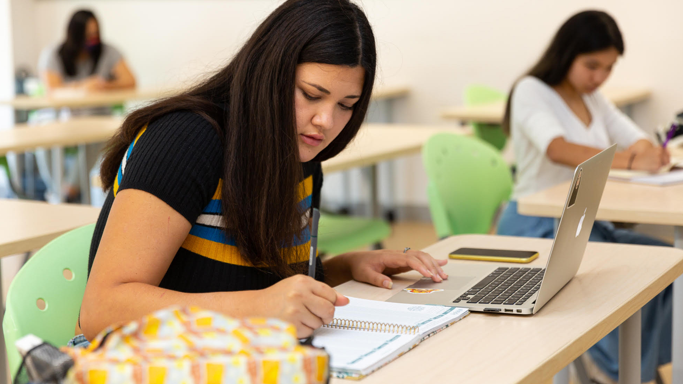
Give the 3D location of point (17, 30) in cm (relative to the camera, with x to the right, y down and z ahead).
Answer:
(-250, -125, 614)

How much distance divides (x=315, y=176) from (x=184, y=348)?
2.72 ft

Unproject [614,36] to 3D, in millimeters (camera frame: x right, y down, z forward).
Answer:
(842, -479, 2434)

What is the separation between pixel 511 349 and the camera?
0.93 meters

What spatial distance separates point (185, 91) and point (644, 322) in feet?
4.35

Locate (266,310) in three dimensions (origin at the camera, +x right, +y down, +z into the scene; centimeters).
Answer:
(-9, 13, 90)

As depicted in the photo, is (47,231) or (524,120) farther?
(524,120)

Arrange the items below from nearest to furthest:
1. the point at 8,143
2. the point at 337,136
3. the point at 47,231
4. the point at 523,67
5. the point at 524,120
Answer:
the point at 337,136 → the point at 47,231 → the point at 524,120 → the point at 8,143 → the point at 523,67

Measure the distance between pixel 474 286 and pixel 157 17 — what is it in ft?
16.8

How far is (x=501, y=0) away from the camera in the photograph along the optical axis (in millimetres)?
4747

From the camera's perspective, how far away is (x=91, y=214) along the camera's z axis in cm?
188

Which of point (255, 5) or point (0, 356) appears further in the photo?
point (255, 5)

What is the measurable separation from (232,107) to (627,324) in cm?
82

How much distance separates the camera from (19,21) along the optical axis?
243 inches

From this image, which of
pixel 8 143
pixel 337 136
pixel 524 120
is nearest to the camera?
pixel 337 136

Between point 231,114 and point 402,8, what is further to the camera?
point 402,8

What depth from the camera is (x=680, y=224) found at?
171cm

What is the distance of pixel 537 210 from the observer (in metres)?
1.85

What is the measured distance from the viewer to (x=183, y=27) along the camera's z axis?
576 centimetres

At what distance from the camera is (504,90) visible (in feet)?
15.9

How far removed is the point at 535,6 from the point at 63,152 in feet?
10.2

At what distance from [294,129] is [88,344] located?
1.31 feet

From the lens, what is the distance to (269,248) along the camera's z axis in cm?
114
